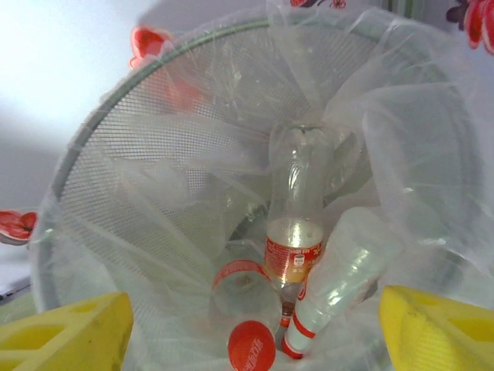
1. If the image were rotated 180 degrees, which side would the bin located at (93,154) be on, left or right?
right
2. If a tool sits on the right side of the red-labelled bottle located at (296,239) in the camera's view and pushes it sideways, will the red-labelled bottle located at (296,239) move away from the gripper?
no
